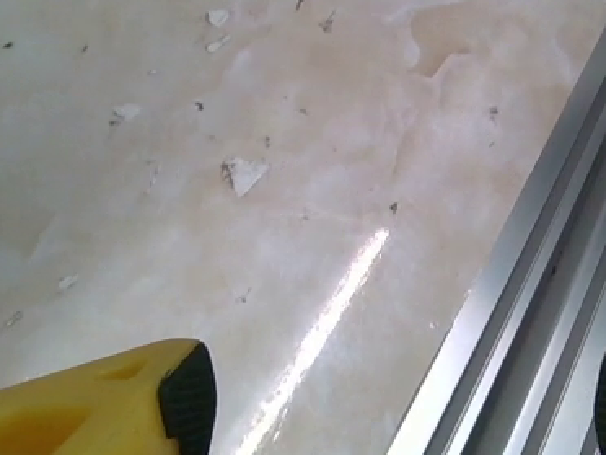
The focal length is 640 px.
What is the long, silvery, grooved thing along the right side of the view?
It looks like a metal rail or track with grooves running along its length.
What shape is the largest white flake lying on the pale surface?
It is roughly triangular, with uneven edges.
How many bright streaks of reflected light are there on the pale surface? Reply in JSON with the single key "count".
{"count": 1}
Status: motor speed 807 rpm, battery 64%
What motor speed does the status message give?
The motor speed is given as 807 rpm.
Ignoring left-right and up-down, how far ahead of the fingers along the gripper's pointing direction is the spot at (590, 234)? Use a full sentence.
Along the gripper's pointing direction, the spot at (590, 234) lies ahead of the fingertips by 187 mm.
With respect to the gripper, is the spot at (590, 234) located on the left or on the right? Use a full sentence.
With respect to the fingers, the spot at (590, 234) is located on the right.
